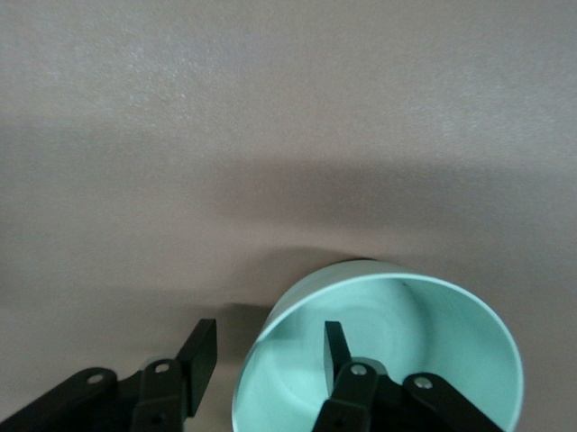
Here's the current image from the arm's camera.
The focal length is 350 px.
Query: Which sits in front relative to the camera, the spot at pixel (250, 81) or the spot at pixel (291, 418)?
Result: the spot at pixel (250, 81)
